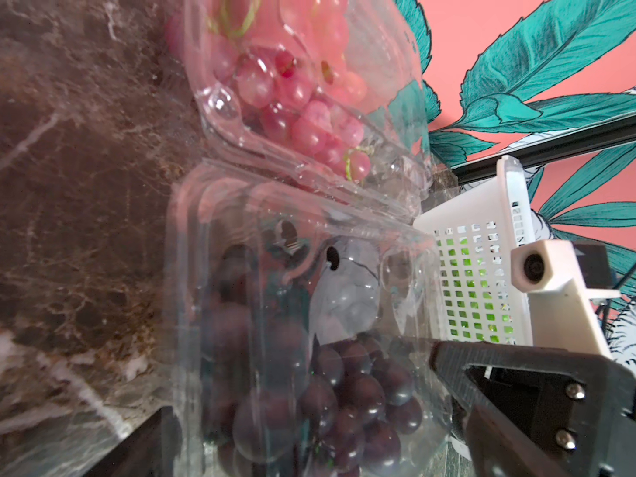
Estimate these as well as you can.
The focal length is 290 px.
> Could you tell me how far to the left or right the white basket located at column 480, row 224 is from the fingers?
right: 15.0 cm
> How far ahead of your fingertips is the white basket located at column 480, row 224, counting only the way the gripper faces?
19.4 cm
